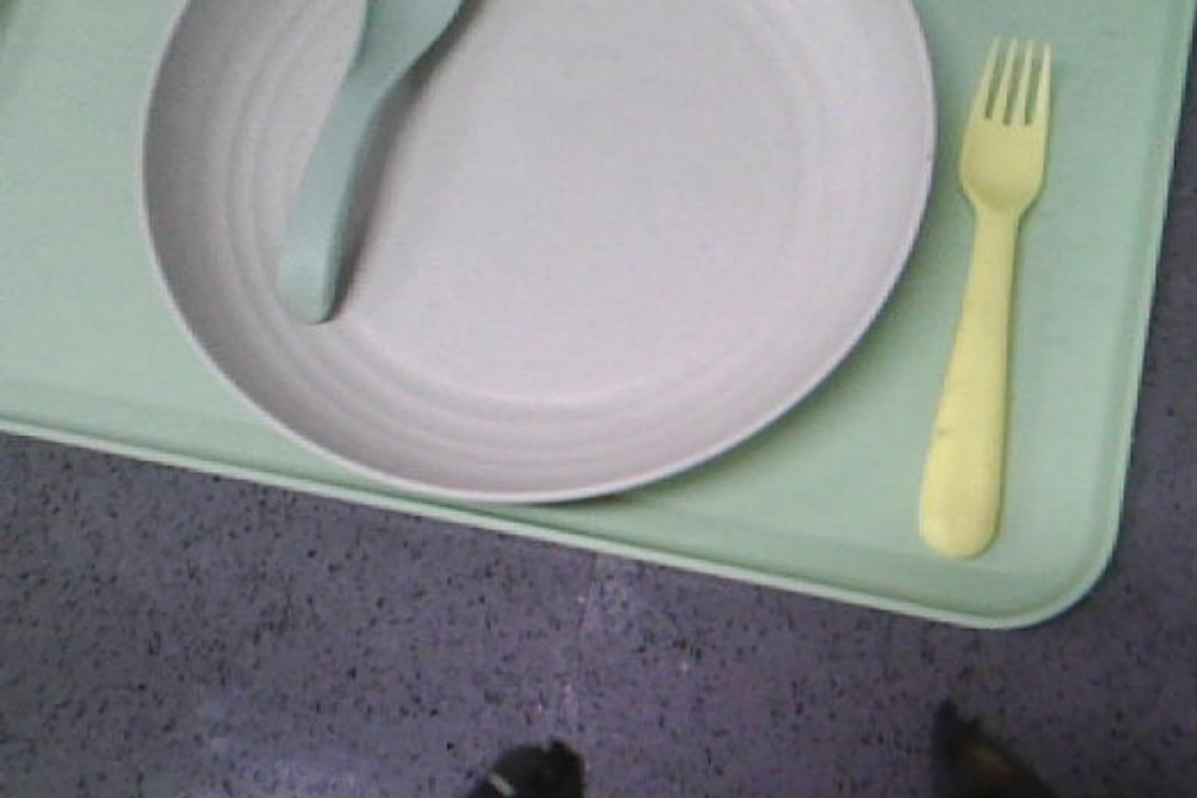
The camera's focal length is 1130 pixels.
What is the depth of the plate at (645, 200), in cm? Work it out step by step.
True span ≈ 21.1 cm
Edges: (154, 245), (911, 245)
Apparent span = 911 - 154 = 757 px
Depth = focal length * true span / apparent span = 1130 * 21.1 / 757 = 31.5 cm
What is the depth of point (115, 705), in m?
0.32
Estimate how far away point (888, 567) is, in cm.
31.5
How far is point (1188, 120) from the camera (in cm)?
35.1
